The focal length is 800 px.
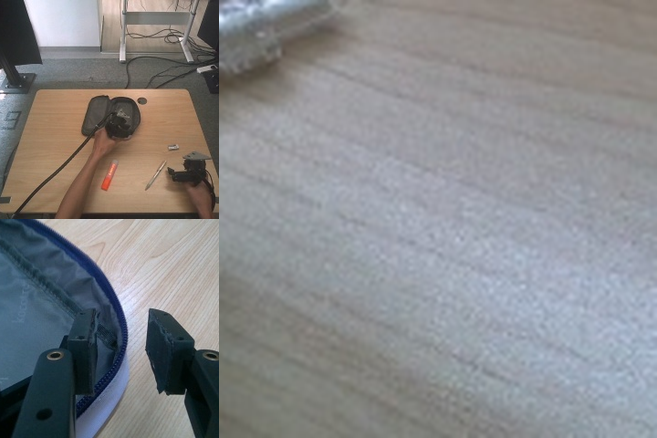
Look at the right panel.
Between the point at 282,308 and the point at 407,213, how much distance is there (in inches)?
0.77

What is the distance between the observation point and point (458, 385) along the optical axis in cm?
9.8

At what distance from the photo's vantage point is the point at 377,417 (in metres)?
0.097

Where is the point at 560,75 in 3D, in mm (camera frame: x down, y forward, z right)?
(-20, 111, 17)

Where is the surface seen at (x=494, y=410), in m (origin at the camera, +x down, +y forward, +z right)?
(0.022, 0.096, 0.007)

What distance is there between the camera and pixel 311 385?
98 millimetres

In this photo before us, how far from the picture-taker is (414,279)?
0.102 meters

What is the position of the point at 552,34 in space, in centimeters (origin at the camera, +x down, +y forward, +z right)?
(-2.7, 11.3, 1.7)

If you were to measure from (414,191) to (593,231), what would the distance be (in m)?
0.024

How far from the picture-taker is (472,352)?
99mm

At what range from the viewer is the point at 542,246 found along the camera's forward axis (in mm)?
103

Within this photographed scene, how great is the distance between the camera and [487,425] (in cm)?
9.6

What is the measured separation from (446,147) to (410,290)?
2.0 centimetres

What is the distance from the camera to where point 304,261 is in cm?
10.3

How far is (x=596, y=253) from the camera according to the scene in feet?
0.335

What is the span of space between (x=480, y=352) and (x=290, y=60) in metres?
0.049

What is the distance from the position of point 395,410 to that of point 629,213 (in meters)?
0.038
